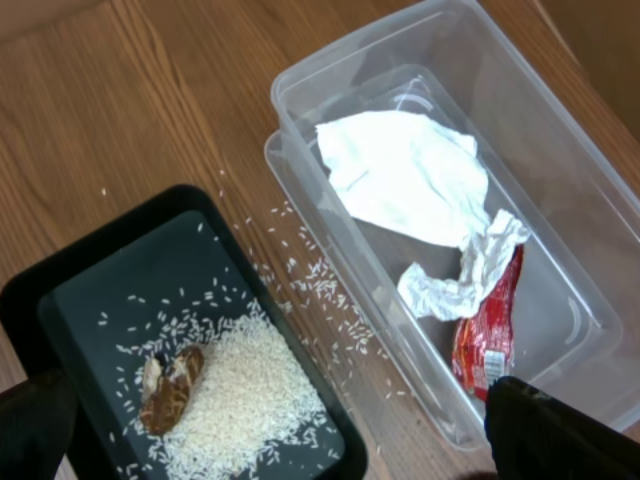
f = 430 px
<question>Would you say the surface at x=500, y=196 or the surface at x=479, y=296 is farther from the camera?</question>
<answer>surface at x=500, y=196</answer>
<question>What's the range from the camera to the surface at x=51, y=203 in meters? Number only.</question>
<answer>0.377</answer>
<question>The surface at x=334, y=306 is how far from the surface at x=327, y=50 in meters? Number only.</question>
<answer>0.209</answer>
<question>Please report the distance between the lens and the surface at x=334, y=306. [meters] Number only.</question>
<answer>0.385</answer>
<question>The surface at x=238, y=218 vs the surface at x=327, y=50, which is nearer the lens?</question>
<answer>surface at x=327, y=50</answer>
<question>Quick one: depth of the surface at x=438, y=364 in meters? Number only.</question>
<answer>0.281</answer>
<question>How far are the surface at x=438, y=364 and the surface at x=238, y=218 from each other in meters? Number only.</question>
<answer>0.213</answer>
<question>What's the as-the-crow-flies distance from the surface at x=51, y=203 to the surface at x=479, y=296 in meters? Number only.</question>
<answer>0.380</answer>
